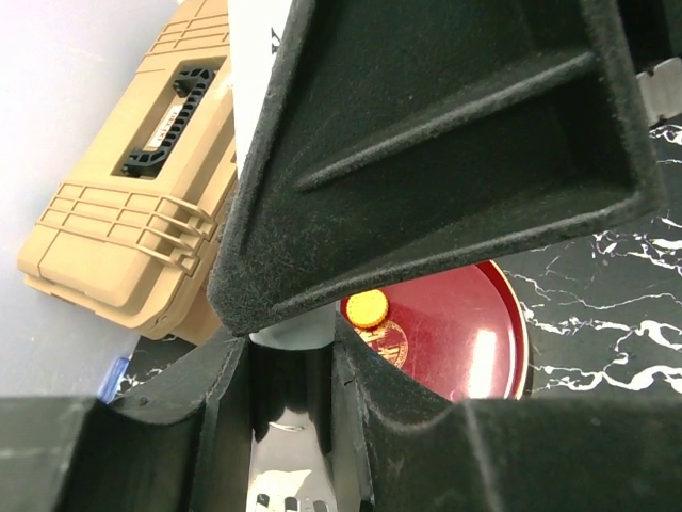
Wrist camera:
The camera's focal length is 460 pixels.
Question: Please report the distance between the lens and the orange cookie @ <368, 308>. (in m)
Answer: 0.518 m

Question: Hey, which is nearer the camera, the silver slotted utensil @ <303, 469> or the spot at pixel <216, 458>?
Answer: the spot at pixel <216, 458>

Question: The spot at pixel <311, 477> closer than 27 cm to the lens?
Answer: yep

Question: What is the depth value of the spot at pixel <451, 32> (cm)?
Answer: 7.4 cm

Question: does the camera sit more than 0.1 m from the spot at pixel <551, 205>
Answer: nope

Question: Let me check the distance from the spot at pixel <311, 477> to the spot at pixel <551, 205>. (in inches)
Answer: 3.5 in

